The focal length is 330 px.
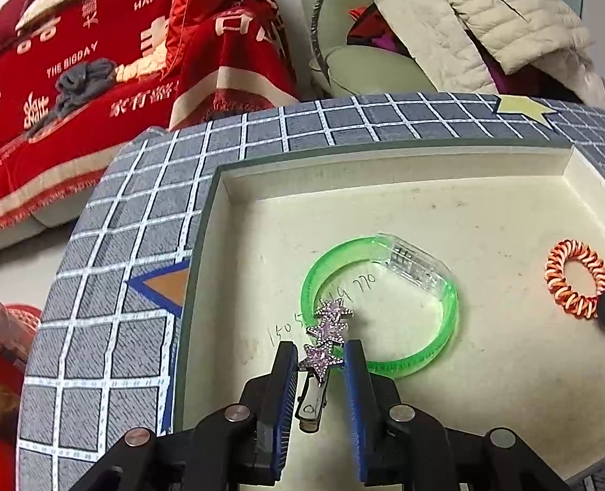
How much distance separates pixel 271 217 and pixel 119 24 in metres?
1.45

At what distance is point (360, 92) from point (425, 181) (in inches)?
15.92

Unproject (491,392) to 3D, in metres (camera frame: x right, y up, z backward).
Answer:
(0.085, -0.066, -0.120)

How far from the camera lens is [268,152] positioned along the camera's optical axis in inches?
11.07

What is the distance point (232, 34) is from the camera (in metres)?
0.65

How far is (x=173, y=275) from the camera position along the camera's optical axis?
0.641ft

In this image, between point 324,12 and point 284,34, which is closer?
point 324,12

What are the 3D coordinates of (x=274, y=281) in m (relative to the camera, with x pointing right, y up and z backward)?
(-0.016, -0.020, -0.180)

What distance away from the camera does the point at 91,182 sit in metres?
0.86

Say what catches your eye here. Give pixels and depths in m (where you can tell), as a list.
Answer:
- sofa [104,79]: 0.944 m
- green bangle [379,306]
- cream tray [424,200]: 0.210 m
- quilted jacket [493,15]: 0.425 m
- star hair clip [326,334]: 0.136 m
- grid-patterned cloth [104,306]: 0.184 m

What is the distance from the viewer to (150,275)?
197 millimetres

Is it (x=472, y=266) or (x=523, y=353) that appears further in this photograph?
(x=472, y=266)

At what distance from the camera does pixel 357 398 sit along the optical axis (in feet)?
0.27

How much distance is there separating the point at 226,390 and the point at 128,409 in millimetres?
59

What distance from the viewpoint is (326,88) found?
680 mm

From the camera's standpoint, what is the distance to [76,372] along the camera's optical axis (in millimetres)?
153

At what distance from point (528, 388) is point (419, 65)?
597 mm

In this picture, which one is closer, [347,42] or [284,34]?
[347,42]
